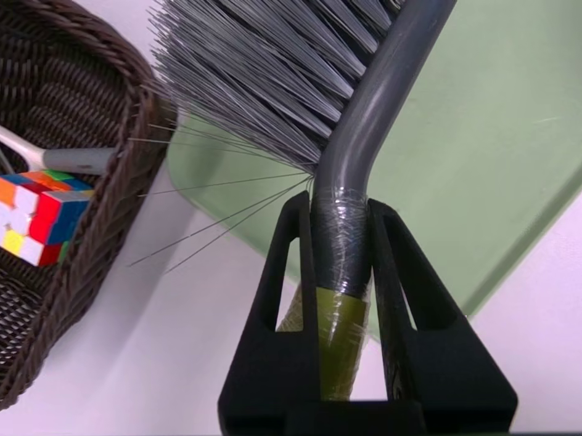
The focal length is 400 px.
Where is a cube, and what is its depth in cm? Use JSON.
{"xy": [32, 216], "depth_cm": 29.1}
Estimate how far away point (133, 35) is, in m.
0.342
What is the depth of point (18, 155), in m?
0.345
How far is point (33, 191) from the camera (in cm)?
28.8
